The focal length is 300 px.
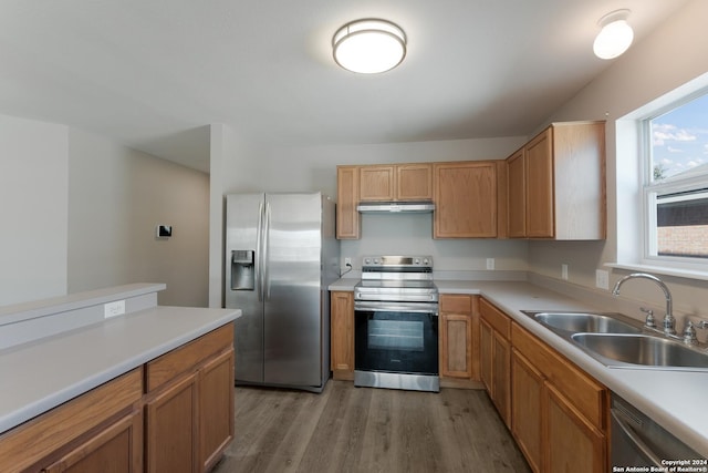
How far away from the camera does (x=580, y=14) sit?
4.68 ft

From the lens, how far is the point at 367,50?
1.54 metres

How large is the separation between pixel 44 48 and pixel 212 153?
130 cm

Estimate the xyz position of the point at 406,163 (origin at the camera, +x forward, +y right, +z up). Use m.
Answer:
(3.12, 0.55, 0.77)

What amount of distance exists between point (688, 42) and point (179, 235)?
5169 millimetres

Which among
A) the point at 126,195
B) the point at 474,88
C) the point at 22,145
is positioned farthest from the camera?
the point at 126,195

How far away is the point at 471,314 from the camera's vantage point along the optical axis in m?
2.65

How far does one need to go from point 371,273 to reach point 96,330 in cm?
236

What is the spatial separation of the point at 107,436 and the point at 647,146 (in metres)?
2.94

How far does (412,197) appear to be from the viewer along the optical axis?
3.03 meters

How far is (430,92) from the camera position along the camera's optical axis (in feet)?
7.27

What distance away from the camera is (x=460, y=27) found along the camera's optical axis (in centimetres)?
152

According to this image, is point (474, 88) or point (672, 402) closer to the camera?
point (672, 402)

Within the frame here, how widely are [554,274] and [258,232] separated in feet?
8.64

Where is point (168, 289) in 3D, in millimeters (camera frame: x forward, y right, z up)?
(4129, -2578, -739)

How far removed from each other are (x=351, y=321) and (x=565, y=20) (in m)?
2.54

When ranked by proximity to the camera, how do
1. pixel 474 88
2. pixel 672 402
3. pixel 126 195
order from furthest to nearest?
pixel 126 195, pixel 474 88, pixel 672 402

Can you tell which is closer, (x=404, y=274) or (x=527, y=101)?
(x=527, y=101)

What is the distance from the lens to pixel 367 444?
1.97 meters

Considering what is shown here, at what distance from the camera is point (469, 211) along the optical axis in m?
2.96

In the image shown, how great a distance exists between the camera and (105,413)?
1.01 metres

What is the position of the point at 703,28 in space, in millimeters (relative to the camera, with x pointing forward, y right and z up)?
(1296, 1524, 908)

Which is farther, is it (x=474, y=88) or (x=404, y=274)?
(x=404, y=274)
